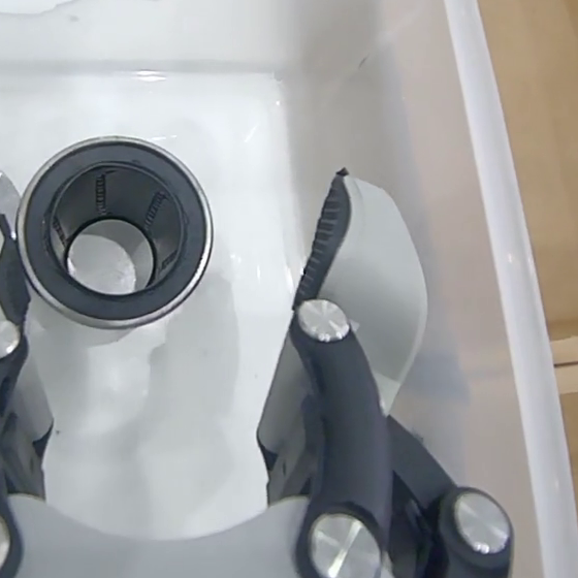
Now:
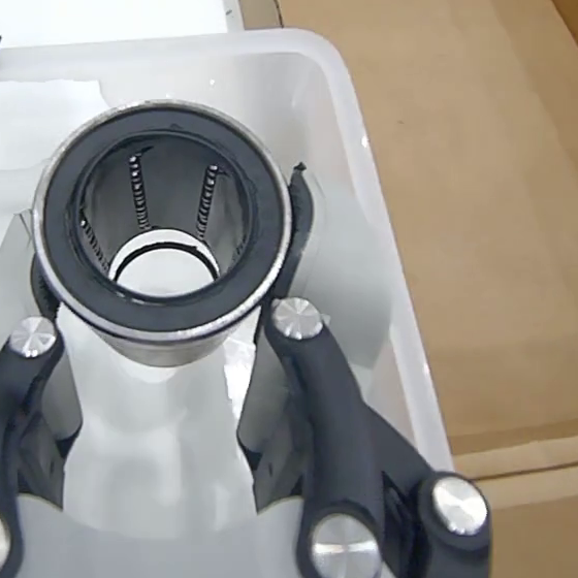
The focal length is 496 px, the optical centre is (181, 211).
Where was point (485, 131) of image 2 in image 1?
[513, 33]
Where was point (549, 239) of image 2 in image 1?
[559, 149]
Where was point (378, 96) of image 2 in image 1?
out of view
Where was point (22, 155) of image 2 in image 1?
out of view
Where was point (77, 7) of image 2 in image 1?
out of view
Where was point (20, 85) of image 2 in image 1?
out of view
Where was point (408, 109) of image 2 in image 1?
out of view
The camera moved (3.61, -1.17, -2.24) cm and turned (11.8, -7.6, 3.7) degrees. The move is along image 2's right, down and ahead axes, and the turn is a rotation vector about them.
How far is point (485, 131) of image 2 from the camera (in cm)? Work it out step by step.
Same point in image 1: (513, 33)
Lens distortion: too large to triangulate
Depth ≈ 26.1 cm
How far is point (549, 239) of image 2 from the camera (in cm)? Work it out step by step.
Same point in image 1: (559, 149)
Lens distortion: too large to triangulate
Depth ≈ 23.4 cm
